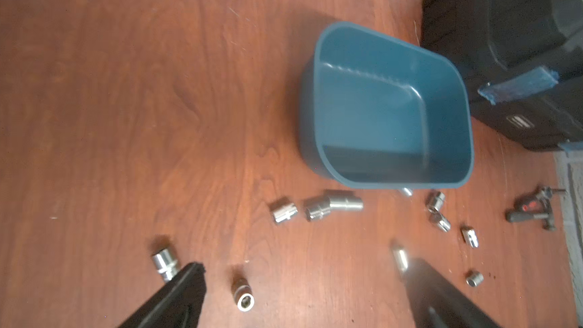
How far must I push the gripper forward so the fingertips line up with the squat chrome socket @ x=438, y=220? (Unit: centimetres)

18.9

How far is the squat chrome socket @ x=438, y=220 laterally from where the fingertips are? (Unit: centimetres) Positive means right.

+19.7

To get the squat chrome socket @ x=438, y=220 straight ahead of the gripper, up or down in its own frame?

down

